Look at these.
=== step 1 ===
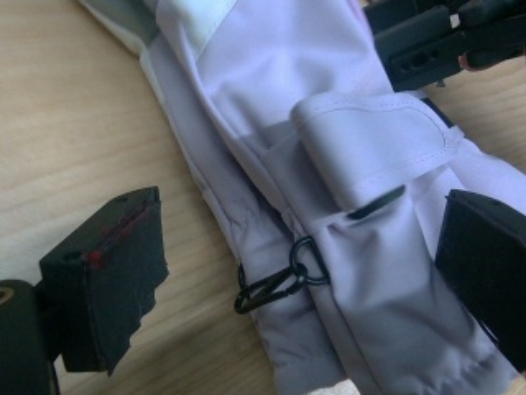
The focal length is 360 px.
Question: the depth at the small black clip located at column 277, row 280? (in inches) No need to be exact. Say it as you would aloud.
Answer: Four inches.

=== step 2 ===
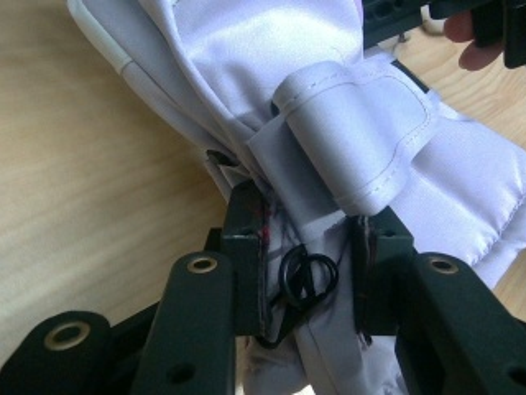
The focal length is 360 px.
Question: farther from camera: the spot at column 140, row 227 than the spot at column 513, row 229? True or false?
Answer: True.

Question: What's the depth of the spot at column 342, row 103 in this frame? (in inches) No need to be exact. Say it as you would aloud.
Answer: Three inches.

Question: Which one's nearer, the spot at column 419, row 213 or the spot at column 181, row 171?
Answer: The spot at column 419, row 213.

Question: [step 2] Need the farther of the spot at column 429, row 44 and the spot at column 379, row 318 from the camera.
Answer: The spot at column 429, row 44.

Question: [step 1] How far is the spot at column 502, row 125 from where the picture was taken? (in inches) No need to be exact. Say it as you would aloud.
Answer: Ten inches.

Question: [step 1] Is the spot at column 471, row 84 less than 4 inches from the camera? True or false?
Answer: False.

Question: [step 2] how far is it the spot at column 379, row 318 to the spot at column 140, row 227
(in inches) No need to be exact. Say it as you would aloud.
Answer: Four inches.

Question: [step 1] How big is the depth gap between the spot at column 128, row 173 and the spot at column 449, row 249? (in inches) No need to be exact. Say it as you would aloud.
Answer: Two inches.

